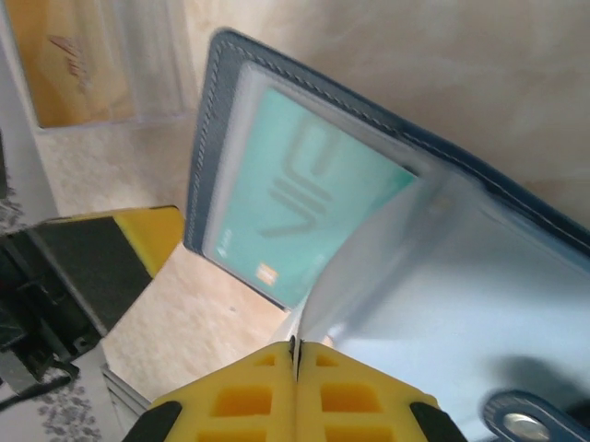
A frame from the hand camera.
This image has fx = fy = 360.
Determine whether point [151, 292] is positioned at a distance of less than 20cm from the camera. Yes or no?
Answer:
No
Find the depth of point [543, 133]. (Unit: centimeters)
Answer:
10.3cm
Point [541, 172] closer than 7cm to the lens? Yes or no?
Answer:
No
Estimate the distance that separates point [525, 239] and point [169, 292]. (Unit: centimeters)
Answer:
29.6cm
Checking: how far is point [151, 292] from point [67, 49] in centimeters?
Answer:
22.8cm
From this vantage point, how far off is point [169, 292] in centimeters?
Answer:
32.9cm
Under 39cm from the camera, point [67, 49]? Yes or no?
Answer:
Yes
